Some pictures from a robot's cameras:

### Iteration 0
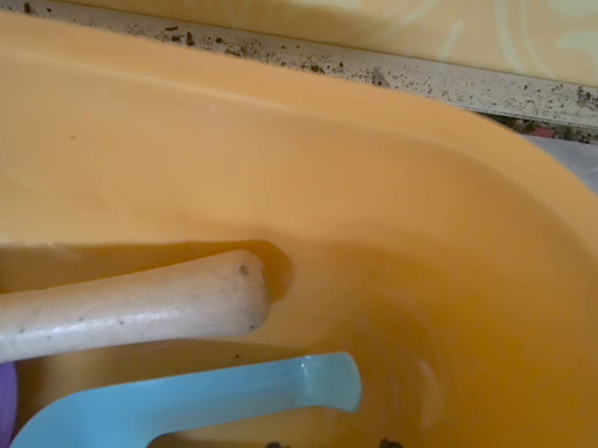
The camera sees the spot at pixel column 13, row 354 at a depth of 9.5 cm.
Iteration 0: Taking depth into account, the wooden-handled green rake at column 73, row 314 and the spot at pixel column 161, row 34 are 11.9 cm apart.

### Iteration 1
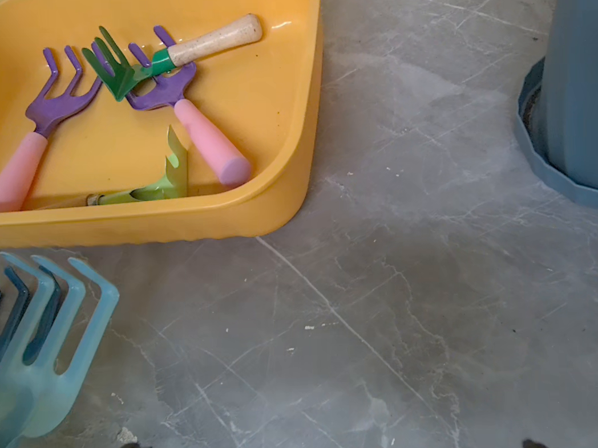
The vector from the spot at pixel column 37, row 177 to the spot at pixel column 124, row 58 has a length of 14.1 cm.
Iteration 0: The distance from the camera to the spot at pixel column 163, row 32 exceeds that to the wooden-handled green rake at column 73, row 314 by 7.4 cm.
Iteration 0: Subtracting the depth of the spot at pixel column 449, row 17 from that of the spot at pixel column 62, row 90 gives -7.8 cm.
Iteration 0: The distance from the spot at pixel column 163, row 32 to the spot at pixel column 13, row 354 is 12.8 cm.
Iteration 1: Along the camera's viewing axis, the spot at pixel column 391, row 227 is 27.2 cm out.
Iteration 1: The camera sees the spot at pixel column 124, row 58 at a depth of 41.8 cm.
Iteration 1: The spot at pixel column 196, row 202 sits 23.8 cm from the camera.
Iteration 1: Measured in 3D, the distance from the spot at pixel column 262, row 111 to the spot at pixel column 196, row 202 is 14.5 cm.
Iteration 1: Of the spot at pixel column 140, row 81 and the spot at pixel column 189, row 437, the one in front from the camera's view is the spot at pixel column 189, row 437.
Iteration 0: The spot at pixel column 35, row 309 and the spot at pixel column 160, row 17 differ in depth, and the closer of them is the spot at pixel column 35, row 309.
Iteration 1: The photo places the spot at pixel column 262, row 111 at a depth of 35.4 cm.
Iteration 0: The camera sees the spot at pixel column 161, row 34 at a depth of 16.8 cm.
